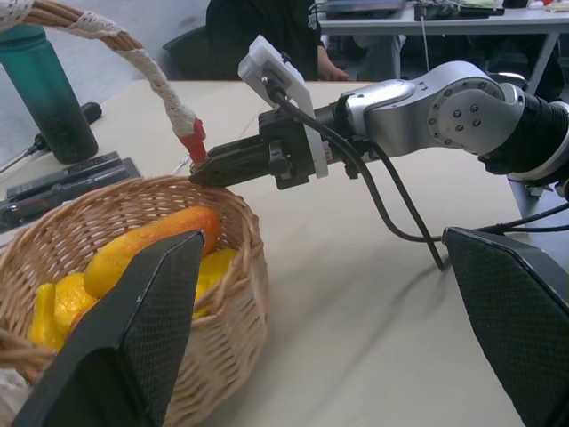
Now find how far the spot at <372, 92> is from the spot at <511, 84>. Measure in millimeters. Use a full sentence. From the spot at <511, 84> to the spot at <372, 92> it is 112 mm.
Now find how far the spot at <293, 313> is from the spot at <496, 348>. Measure in millimeters. Use a full sentence. From the spot at <496, 348> to the spot at <293, 313> it is 243 mm.
Now find how far the spot at <85, 187> is from the spot at <566, 309>. Measure in millimeters. Use a full sentence. From the spot at <566, 309> to the spot at <85, 187> it is 563 mm.
I'd like the distance from the camera to the spot at <566, 309>. Measure in millimeters. Use a full sentence. The spot at <566, 309> appears at a camera distance of 59 mm.
How much more distant than the spot at <560, 160> is the spot at <85, 187>? Measure in millimeters. Use a full sentence. The difference in camera distance, the spot at <85, 187> minus the spot at <560, 160>, is 241 mm.
What is the distance between the camera and the spot at <293, 313>? Measure in millimeters. Use a full sentence. From the viewpoint of this photo, the spot at <293, 313> is 309 mm away.
